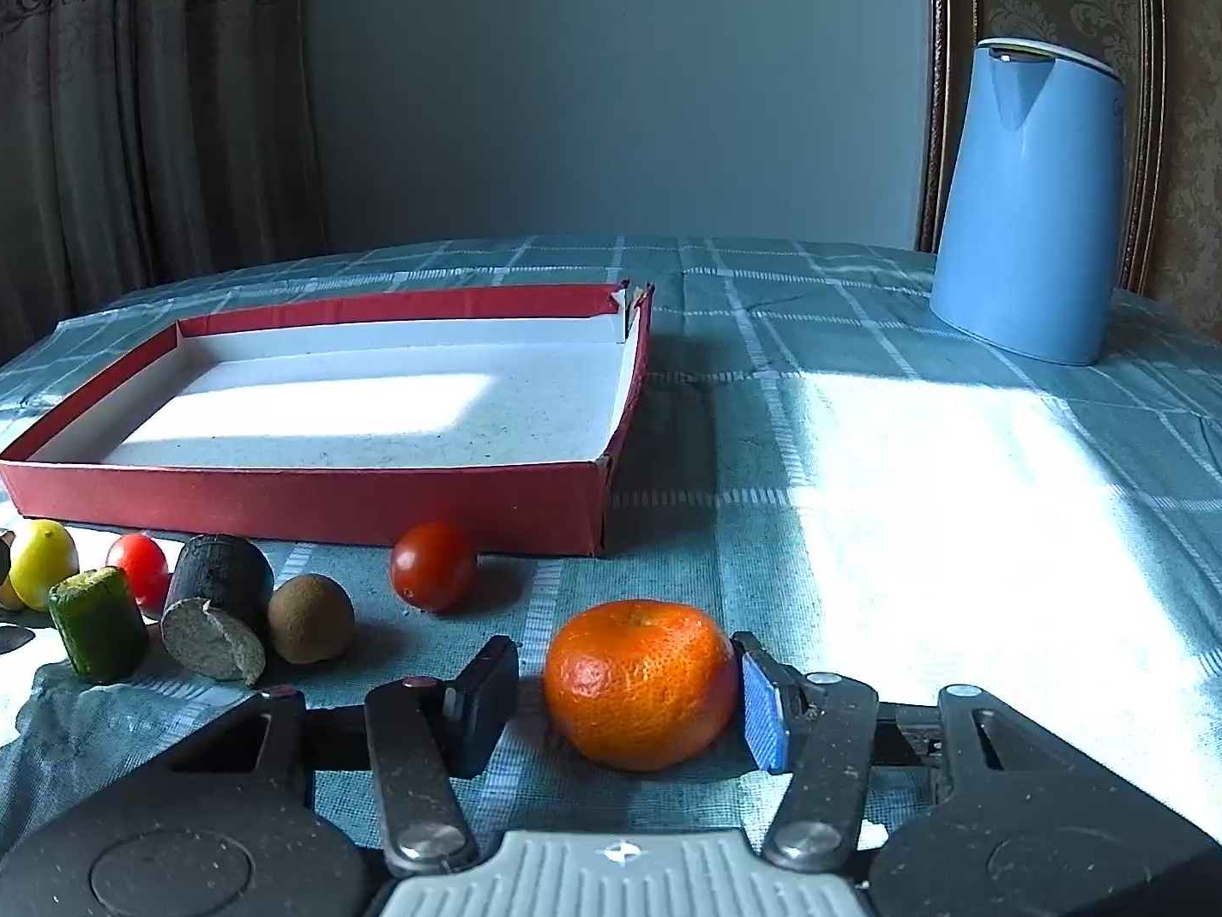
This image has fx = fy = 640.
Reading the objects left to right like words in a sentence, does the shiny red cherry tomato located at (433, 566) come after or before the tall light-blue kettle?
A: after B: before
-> B
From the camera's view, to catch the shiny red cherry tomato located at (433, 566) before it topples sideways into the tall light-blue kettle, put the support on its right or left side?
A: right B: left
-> A
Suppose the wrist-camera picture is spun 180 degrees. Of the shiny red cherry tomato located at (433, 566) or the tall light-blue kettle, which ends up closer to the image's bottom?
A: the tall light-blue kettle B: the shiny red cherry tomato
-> A
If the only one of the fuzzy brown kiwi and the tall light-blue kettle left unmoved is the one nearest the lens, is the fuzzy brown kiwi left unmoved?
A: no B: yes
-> B
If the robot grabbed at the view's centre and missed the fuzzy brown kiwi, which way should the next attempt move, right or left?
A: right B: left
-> B
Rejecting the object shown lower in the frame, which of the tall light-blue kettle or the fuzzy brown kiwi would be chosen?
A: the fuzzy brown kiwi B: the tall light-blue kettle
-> B
